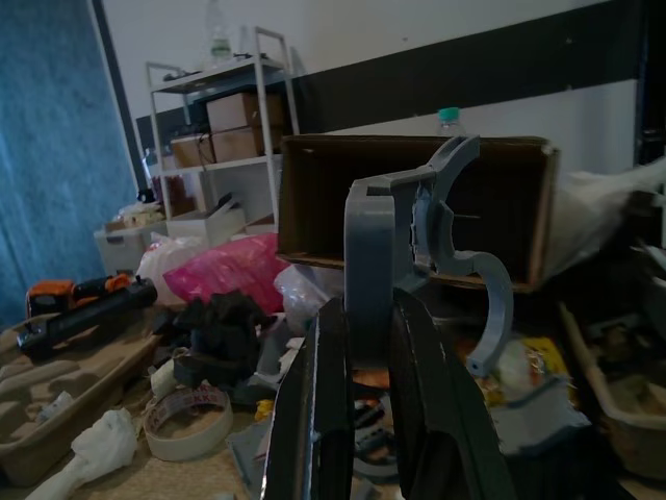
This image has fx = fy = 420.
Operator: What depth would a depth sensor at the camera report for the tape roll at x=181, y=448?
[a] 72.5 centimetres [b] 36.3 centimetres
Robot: b
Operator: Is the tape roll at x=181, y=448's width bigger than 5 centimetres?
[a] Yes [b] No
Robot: a
